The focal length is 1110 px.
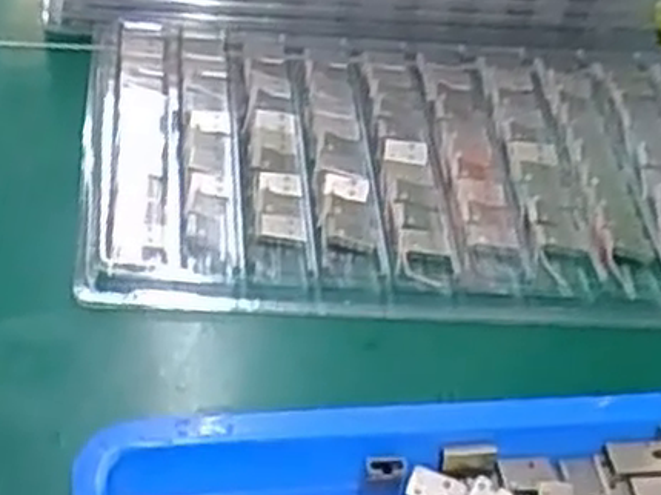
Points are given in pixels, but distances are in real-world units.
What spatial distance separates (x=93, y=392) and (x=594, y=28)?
308 mm

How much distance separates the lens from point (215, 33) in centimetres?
52.0

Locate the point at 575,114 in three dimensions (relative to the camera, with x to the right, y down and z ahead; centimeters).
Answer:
(10.8, -6.0, 51.3)

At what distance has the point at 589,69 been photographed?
1.778 feet

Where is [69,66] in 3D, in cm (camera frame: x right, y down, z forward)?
(-12.1, -8.4, 50.4)

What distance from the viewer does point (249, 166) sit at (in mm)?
459

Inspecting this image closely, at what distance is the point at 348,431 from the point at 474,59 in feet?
0.764

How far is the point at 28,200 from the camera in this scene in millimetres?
438

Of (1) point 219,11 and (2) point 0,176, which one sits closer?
(2) point 0,176

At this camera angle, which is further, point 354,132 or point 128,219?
point 354,132

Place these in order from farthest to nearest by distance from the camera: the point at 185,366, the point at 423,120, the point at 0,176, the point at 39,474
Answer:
the point at 423,120 → the point at 0,176 → the point at 185,366 → the point at 39,474

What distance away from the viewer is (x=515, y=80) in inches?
20.72

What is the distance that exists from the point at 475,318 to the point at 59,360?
159 mm

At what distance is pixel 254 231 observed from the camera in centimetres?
44.0

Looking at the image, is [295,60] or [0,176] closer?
[0,176]

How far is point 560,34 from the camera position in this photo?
55.1cm

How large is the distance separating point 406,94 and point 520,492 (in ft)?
0.672

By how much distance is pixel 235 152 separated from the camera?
46.5 centimetres

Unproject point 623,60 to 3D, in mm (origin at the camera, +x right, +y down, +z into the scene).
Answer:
(138, -89, 548)

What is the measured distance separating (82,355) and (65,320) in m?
0.016

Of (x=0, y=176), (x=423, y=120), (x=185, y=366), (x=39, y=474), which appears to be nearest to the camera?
(x=39, y=474)

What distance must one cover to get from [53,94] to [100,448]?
0.204 meters

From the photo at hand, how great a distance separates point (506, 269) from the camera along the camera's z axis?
17.67 inches
